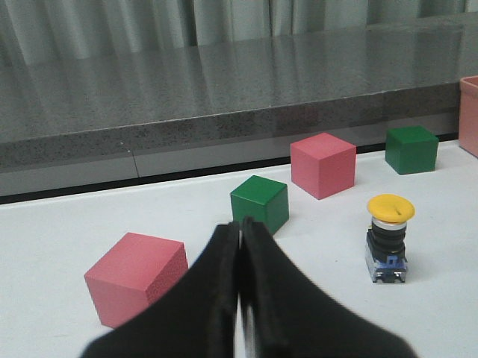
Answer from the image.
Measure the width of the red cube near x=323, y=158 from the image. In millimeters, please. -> 81mm
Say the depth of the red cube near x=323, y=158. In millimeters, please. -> 444mm
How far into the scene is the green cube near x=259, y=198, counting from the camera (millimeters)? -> 399mm
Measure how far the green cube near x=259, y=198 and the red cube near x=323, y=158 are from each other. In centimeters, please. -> 10.1cm
